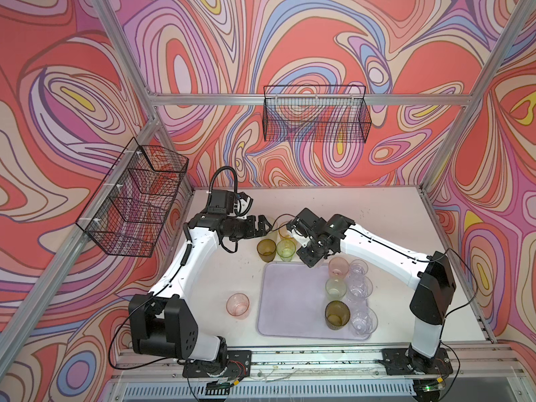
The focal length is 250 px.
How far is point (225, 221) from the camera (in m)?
0.60
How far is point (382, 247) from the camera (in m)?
0.52
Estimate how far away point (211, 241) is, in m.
0.55
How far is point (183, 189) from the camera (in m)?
1.22
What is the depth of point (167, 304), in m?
0.41
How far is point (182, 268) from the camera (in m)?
0.47
